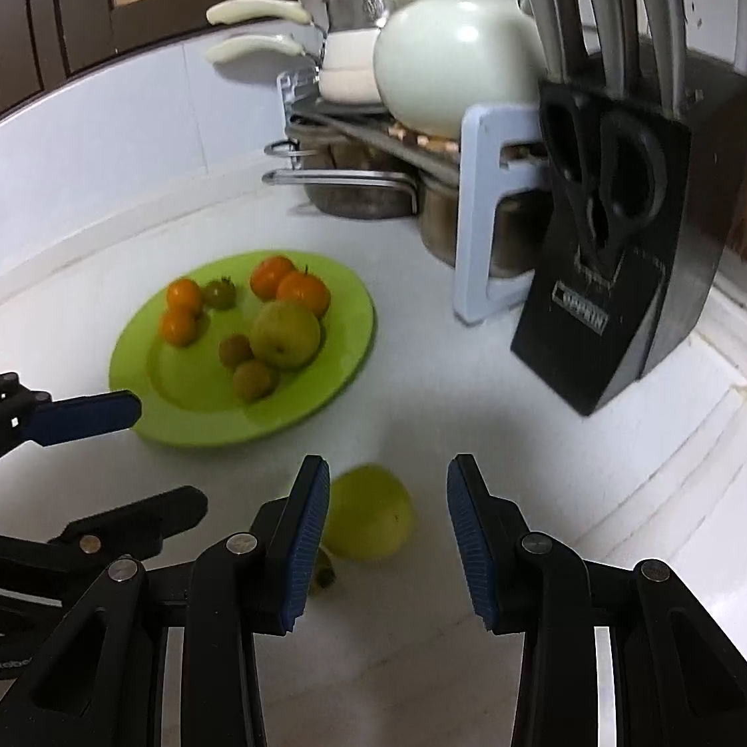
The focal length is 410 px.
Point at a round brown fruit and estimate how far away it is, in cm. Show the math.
Position in the image: (254, 379)
Edge pixels: (238, 366), (267, 395)
Span in pixels = sqrt((267 - 238)^2 + (395 - 366)^2) = 41 px
Physical span: about 2.7 cm
Distance from the camera = focal length * physical span / span in pixels = 410 * 2.7 / 41 = 27.0 cm
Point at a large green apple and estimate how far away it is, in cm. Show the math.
Position in the image: (283, 334)
Edge pixels: (256, 317), (314, 353)
Span in pixels = sqrt((314 - 256)^2 + (353 - 317)^2) = 68 px
Physical span: about 4.6 cm
Distance from the camera = focal length * physical span / span in pixels = 410 * 4.6 / 68 = 27.7 cm
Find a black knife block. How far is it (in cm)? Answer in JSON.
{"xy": [590, 334], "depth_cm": 22.5}
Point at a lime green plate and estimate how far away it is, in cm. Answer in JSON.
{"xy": [191, 407], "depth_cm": 26.3}
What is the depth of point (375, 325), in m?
0.327
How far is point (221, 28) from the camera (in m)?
0.416
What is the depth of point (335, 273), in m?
0.346
